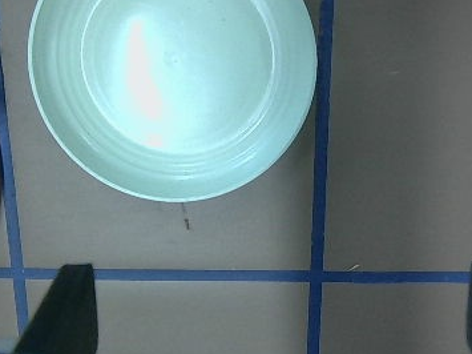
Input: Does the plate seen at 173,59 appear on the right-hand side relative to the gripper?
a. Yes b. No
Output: b
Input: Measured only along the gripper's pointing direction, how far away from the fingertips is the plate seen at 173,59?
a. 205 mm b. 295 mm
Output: b
